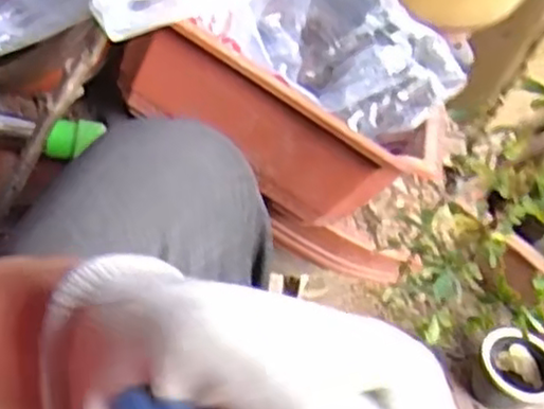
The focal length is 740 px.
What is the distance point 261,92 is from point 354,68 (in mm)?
113

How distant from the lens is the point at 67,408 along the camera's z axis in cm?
22.1

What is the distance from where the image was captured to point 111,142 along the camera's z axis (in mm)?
435

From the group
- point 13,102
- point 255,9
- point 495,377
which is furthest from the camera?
point 495,377

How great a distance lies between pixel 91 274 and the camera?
0.699ft

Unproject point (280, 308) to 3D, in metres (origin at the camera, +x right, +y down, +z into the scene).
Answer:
(0.002, 0.026, 0.188)

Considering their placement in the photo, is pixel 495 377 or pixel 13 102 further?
pixel 495 377

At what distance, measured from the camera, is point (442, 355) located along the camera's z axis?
3.056 feet

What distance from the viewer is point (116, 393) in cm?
17.5

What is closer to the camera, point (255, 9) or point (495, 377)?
point (255, 9)

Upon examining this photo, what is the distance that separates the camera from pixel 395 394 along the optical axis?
0.580 feet

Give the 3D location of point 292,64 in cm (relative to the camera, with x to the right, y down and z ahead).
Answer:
(1.5, -11.9, 64.1)

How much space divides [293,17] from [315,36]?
0.03 metres

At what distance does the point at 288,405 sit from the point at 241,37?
48.0 cm

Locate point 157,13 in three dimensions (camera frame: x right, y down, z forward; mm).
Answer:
(-75, -125, 479)

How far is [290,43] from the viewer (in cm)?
62.7

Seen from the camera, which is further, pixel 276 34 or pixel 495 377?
pixel 495 377

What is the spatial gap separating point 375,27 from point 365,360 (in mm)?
487

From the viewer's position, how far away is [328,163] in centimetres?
57.9

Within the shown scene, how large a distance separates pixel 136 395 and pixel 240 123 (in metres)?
0.42

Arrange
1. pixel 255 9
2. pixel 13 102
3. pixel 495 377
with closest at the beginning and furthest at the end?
pixel 255 9 < pixel 13 102 < pixel 495 377

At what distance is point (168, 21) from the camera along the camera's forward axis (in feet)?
1.62

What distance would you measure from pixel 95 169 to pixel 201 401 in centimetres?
29.6
